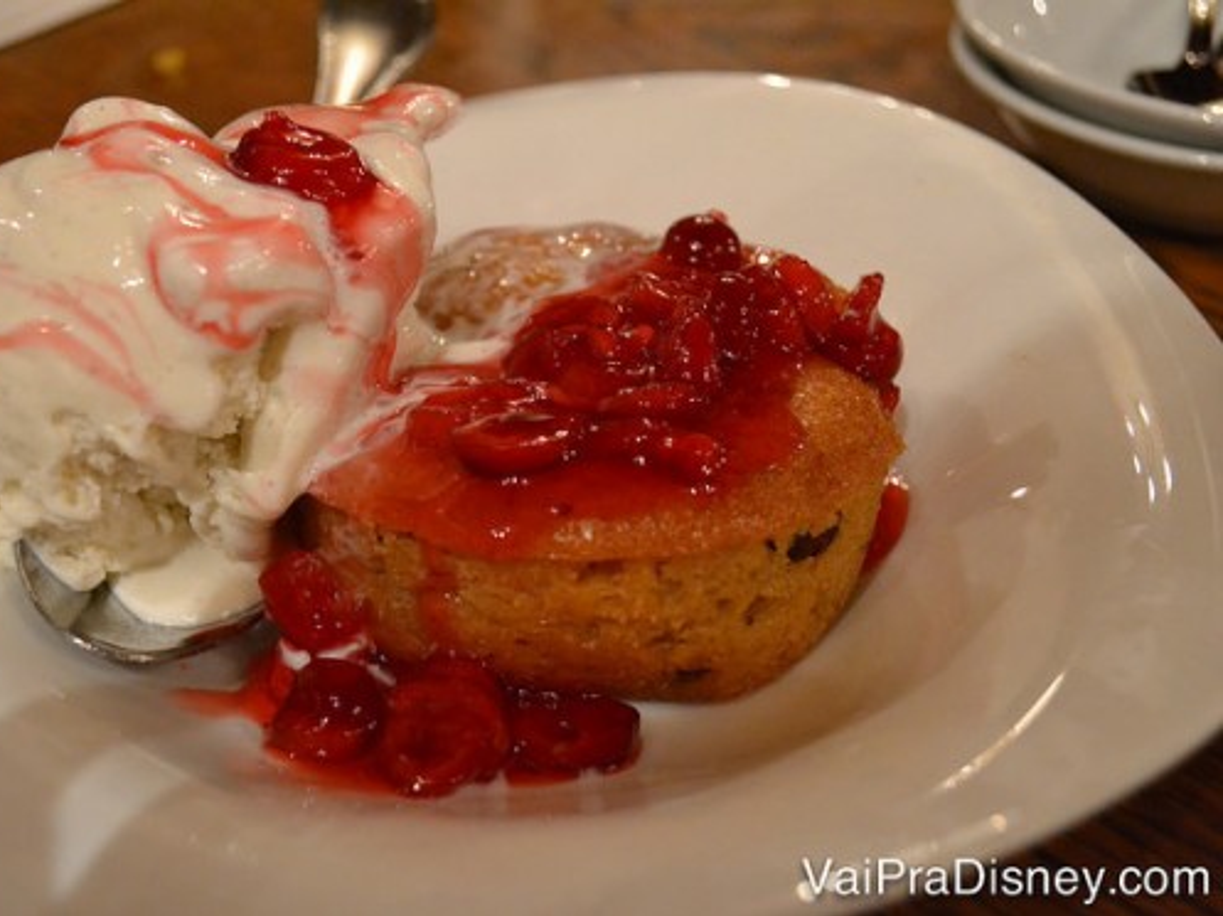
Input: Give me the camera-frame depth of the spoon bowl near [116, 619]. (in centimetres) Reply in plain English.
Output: About 28.0 cm.
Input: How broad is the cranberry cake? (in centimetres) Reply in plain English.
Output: The cranberry cake: about 6.8 cm.
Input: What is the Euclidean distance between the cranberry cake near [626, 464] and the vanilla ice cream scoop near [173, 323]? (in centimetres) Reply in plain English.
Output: My estimate is 6.3 cm.
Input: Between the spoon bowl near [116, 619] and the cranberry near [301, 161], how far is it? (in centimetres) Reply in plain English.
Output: Approximately 7.1 cm.
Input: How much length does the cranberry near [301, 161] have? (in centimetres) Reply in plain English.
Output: It's 2.0 cm long.
